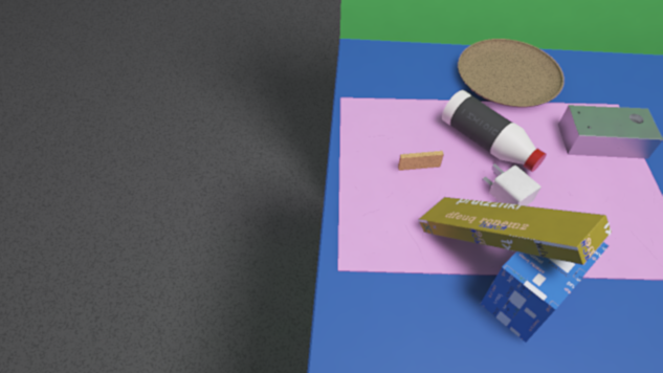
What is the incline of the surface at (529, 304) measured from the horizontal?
90°
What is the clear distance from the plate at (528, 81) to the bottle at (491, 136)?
3.8 centimeters
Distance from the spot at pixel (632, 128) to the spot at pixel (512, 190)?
20.9 centimeters
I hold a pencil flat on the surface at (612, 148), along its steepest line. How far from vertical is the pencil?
0°
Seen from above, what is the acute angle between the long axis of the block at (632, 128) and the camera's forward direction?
88°
